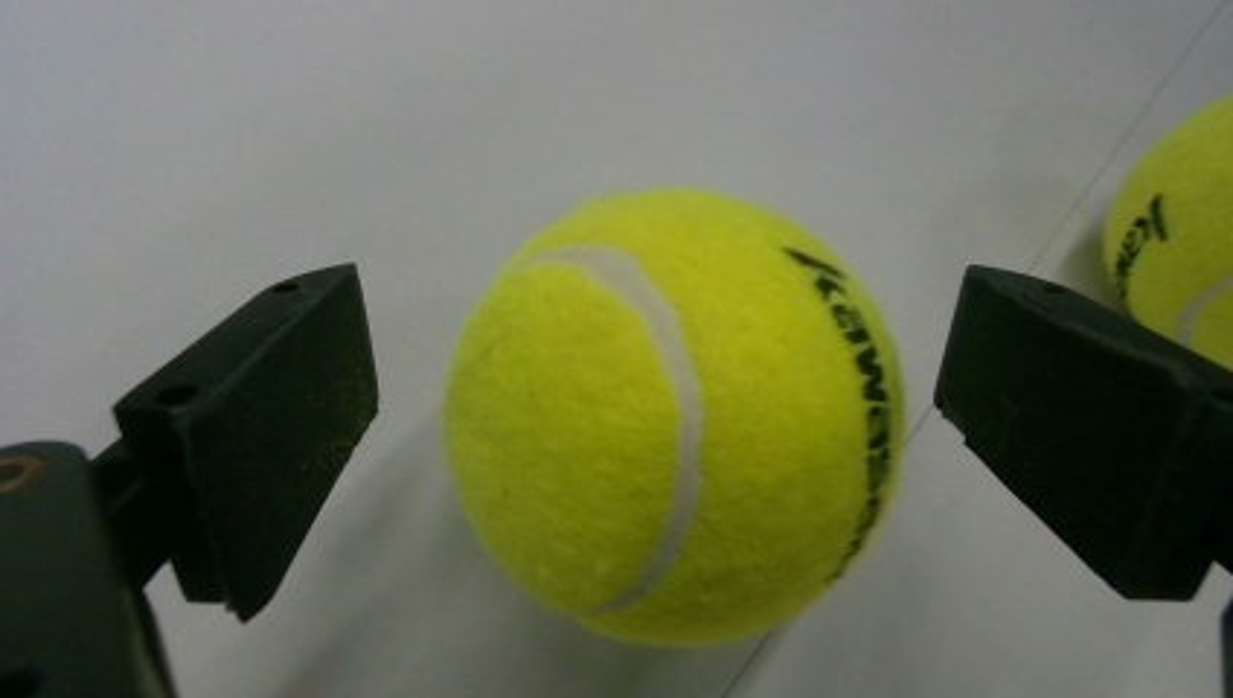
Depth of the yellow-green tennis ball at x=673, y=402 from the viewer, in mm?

About 67 mm from the camera.

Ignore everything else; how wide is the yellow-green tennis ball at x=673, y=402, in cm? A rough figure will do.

Approximately 6 cm.

